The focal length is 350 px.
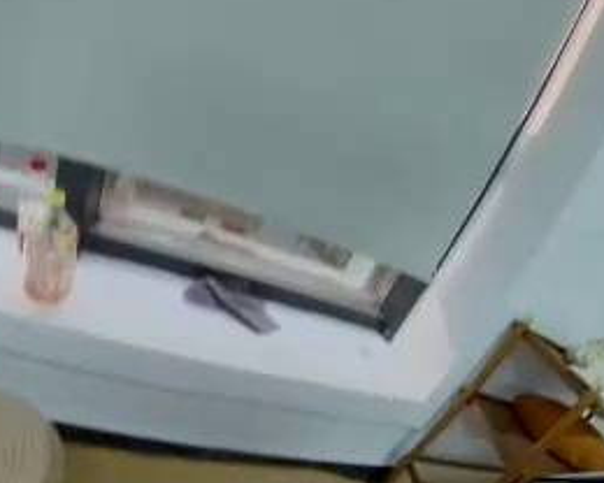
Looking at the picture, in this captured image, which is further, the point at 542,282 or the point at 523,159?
the point at 523,159

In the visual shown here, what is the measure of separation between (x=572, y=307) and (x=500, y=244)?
11.87 inches

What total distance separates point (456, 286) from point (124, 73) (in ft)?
3.31

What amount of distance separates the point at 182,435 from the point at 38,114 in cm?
85.9

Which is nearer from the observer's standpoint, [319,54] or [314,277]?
[319,54]

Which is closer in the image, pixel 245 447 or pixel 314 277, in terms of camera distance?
pixel 245 447

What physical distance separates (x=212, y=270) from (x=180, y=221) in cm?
28.6

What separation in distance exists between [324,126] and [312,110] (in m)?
0.05

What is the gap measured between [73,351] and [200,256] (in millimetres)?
468

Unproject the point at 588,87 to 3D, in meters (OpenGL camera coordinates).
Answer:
(0.770, 0.469, -0.817)

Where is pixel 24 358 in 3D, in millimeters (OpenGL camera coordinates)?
(-613, -224, -622)

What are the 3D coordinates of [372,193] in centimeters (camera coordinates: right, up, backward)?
(18.3, 12.7, -92.8)

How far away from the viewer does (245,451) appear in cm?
85.8

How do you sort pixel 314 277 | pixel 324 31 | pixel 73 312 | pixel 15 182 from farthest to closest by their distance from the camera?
pixel 314 277
pixel 15 182
pixel 324 31
pixel 73 312

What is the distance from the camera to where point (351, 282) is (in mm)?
1333

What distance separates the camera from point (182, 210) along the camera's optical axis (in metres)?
1.20

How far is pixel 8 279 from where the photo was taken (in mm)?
664

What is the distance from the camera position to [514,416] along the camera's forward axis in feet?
2.99

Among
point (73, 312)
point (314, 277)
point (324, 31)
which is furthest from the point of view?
point (314, 277)

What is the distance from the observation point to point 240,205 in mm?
876

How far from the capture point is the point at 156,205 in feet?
3.77

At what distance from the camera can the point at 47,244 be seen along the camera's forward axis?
631 mm

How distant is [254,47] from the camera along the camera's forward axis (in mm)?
753
